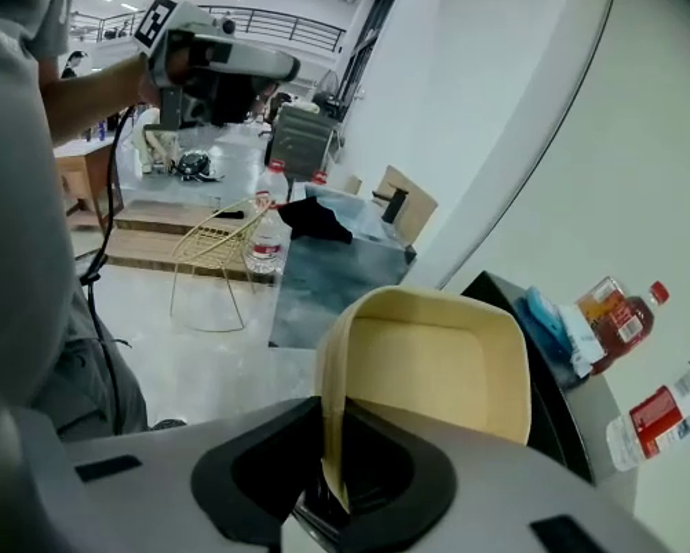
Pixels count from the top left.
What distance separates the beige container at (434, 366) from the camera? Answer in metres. 0.145m.
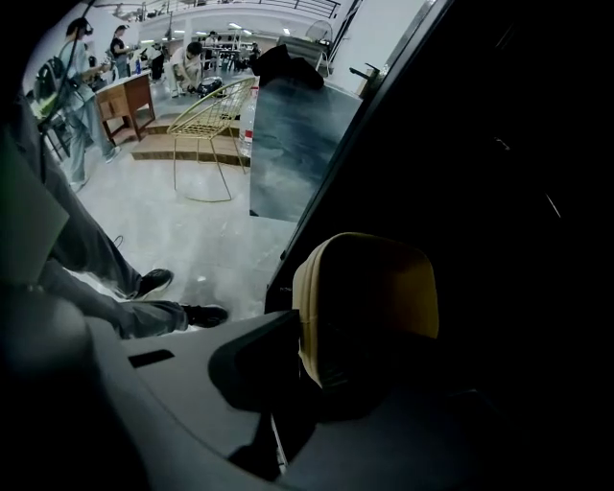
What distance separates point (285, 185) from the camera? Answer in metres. 0.727m.
